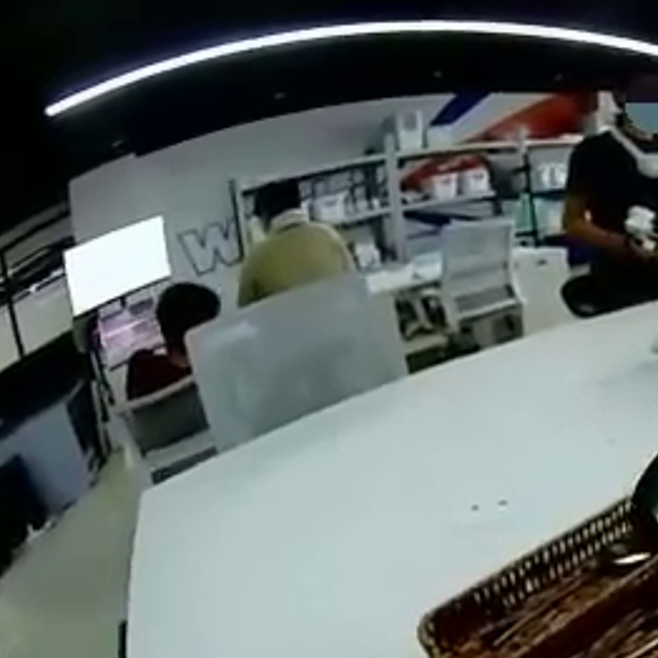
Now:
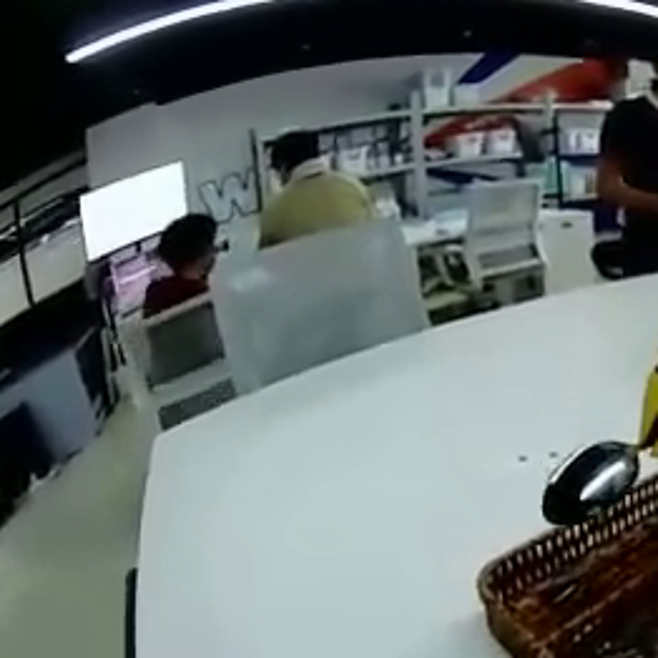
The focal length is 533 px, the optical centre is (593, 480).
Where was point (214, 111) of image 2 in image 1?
[193, 162]
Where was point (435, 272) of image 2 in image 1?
[414, 316]
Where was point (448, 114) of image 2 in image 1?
[422, 156]
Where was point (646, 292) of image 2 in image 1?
[619, 326]
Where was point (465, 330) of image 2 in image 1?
[440, 376]
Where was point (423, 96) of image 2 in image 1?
[396, 140]
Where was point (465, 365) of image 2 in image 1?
[429, 416]
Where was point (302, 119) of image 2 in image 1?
[280, 167]
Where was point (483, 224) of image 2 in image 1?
[458, 267]
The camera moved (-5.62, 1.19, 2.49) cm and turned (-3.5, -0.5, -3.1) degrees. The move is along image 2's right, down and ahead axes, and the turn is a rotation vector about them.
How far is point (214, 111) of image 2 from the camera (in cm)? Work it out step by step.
In image 1: (193, 162)
Lens distortion: too large to triangulate
Depth by eye ≈ 282.7 cm
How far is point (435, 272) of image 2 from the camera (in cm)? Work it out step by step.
In image 1: (414, 316)
Lens distortion: too large to triangulate
Depth by eye ≈ 272.8 cm
